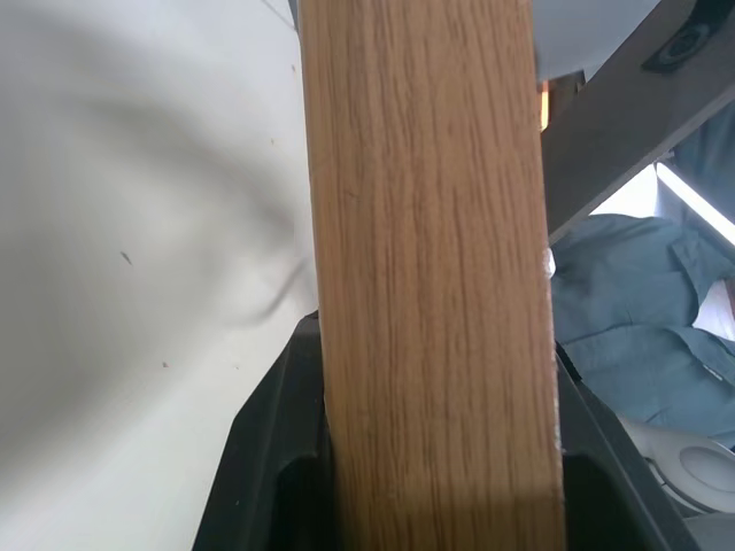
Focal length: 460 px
From the camera's point of view, is the surface at x=79, y=423 or the surface at x=572, y=406 farther away?
(A) the surface at x=572, y=406
(B) the surface at x=79, y=423
B
Is the surface at x=380, y=504 more than 3 centimeters from where the picture was taken?
(A) Yes
(B) No
A
I need to know if the surface at x=536, y=404 is closer than 7 centimeters to the camera.
(A) Yes
(B) No
A
Depth to the surface at x=172, y=127, please.
(A) 26 centimeters
(B) 45 centimeters
(C) 15 centimeters
(D) 9 centimeters
A
Distance of the surface at x=117, y=251 from the lens?
(A) 40 centimeters
(B) 10 centimeters
(C) 20 centimeters
(D) 5 centimeters
C
How far into the scene is the surface at x=129, y=144, counting from the camera?
(A) 22 centimeters
(B) 49 centimeters
(C) 15 centimeters
(D) 33 centimeters
A
Please give distance of the surface at x=380, y=504 from the surface at x=79, y=423.
(A) 9 centimeters
(B) 15 centimeters
B
